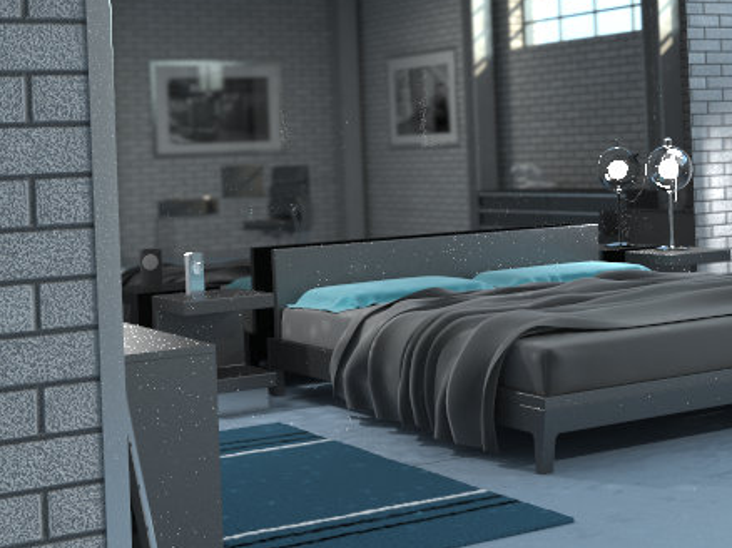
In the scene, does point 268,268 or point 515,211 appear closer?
point 268,268

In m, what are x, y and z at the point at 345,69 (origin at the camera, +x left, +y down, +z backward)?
(0.10, -0.99, -7.13)

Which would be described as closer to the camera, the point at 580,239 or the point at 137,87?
the point at 137,87

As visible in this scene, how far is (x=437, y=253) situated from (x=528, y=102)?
1001 mm

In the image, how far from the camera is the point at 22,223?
2.10 metres

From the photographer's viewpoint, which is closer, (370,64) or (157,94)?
(157,94)

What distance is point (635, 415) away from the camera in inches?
201

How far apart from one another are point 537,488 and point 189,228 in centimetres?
261

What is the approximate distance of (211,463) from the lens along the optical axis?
3403 mm

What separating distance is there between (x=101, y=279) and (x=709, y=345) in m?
3.54

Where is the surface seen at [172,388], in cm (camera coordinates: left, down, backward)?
(42, 25, -335)

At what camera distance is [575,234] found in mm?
7632

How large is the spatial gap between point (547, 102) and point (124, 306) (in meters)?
2.45

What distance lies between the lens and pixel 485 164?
7.53 m

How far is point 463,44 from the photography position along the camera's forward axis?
743 cm

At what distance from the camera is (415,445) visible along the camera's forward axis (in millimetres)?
5590

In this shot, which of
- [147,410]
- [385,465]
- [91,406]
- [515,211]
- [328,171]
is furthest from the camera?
[515,211]

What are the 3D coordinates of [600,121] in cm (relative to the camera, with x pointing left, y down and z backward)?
(-126, -82, -785)

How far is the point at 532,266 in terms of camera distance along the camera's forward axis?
7.52 metres

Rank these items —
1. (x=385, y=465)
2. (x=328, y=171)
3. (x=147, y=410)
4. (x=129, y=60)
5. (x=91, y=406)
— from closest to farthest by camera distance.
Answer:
1. (x=91, y=406)
2. (x=147, y=410)
3. (x=385, y=465)
4. (x=129, y=60)
5. (x=328, y=171)

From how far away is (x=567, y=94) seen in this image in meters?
7.74

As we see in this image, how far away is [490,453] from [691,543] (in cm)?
140

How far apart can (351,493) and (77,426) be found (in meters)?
2.75
